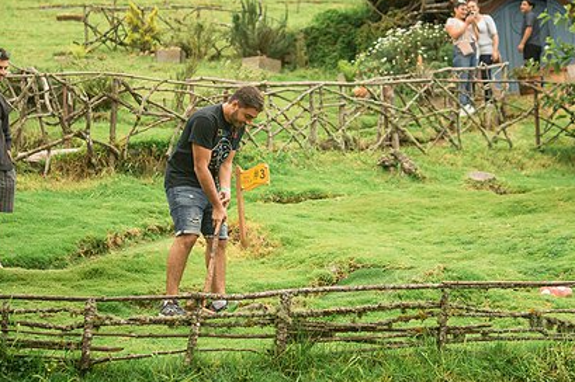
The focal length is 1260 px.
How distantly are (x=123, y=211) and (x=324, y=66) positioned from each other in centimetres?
1012

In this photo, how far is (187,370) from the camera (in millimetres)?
7607

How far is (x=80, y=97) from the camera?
13540 mm

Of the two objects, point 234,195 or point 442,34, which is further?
point 442,34

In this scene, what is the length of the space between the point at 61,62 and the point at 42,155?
6099 mm

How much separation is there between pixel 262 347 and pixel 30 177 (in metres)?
5.77

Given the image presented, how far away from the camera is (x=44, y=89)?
13667 mm

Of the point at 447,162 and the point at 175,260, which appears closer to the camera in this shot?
the point at 175,260

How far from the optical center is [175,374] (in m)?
7.54

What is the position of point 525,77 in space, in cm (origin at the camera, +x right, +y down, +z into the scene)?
(338, -161, 1792)

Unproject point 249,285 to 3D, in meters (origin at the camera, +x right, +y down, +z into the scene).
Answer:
(-0.28, 0.71, 9.51)

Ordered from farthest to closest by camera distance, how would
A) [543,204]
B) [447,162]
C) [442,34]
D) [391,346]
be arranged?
1. [442,34]
2. [447,162]
3. [543,204]
4. [391,346]

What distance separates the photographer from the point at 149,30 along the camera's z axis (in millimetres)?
20899

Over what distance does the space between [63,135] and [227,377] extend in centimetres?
632

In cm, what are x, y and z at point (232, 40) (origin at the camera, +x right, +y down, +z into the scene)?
(-90, -249, 2074)

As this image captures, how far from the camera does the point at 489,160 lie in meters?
14.9

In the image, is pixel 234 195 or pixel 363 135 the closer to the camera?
pixel 234 195

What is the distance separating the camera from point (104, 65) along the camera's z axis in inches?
754

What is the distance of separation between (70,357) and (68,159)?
611 cm

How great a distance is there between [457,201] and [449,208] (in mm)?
268

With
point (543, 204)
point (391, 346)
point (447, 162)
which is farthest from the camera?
point (447, 162)

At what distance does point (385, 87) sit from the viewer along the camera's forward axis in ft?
49.8

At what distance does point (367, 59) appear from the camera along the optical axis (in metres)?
19.0
